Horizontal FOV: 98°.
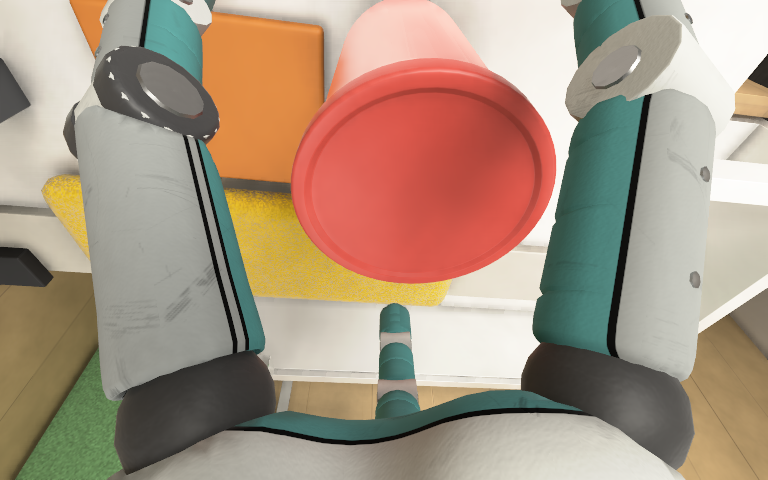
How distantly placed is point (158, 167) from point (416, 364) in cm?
129.1

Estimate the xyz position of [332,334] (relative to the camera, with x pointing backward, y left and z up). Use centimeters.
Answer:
(-128.8, 19.6, -36.0)

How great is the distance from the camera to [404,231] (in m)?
0.135

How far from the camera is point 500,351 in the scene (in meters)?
1.319

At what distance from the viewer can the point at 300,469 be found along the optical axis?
1.45 inches

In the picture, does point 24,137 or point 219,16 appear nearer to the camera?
point 219,16

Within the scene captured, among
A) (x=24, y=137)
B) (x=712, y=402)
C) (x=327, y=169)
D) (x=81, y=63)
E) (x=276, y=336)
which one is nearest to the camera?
(x=327, y=169)

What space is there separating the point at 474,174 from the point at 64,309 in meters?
1.404

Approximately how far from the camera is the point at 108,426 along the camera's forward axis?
3.350ft

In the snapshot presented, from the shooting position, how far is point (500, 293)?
0.435 metres

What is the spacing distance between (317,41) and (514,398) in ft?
0.828

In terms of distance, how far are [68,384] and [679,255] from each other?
155.1cm

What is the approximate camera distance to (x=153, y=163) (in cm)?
4.9

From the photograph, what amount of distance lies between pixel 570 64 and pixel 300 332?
4.006 feet

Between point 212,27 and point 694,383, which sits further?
point 694,383

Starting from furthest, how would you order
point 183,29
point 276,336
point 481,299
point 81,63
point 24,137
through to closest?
point 481,299 → point 276,336 → point 24,137 → point 81,63 → point 183,29

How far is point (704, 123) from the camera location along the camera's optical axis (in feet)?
0.154

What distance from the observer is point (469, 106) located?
10.0cm

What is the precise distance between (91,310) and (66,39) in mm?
1266

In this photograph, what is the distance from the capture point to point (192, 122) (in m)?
0.057

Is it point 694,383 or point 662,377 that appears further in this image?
point 694,383

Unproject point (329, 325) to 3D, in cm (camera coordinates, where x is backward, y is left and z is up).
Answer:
(-131.3, 21.2, -33.2)

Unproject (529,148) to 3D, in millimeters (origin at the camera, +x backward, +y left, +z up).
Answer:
(-110, -47, 30)
